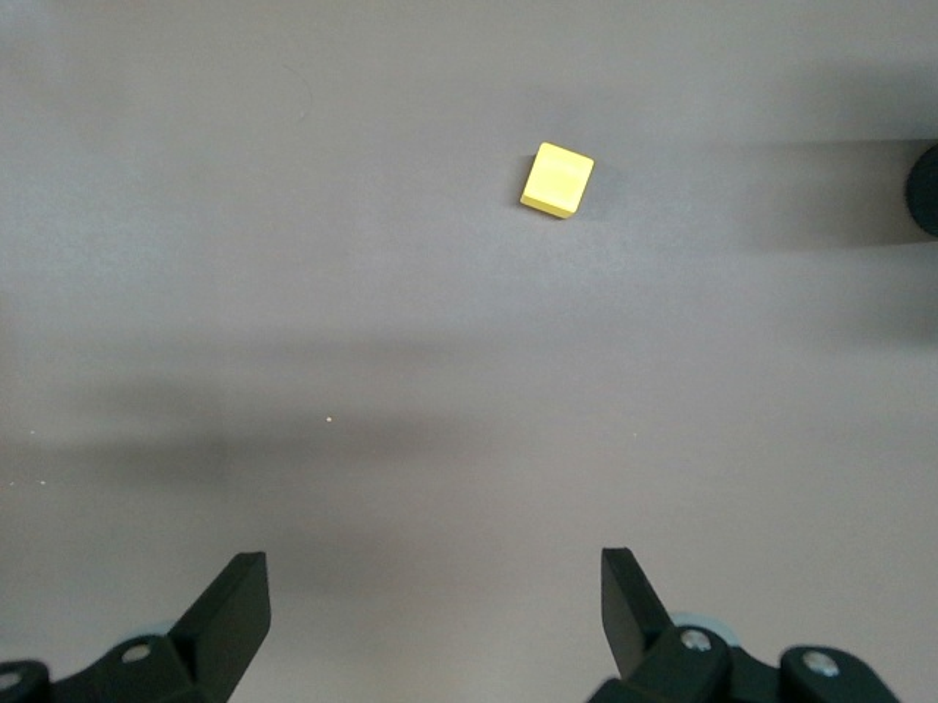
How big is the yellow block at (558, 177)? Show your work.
Real size ≈ 5.7 cm
Edge pixels: (546, 212), (568, 150)
Size in the image = √((568 - 546)² + (212 - 150)²) = 66 px
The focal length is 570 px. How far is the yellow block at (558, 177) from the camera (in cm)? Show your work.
Distance = focal length · real size / size in the image = 570 · 5.7 / 66 = 49.2 cm
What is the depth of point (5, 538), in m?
0.610
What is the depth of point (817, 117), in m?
0.542
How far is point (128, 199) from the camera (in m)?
0.564
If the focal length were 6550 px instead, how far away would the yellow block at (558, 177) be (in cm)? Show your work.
Distance = focal length · real size / size in the image = 6550 · 5.7 / 66 = 565.7 cm
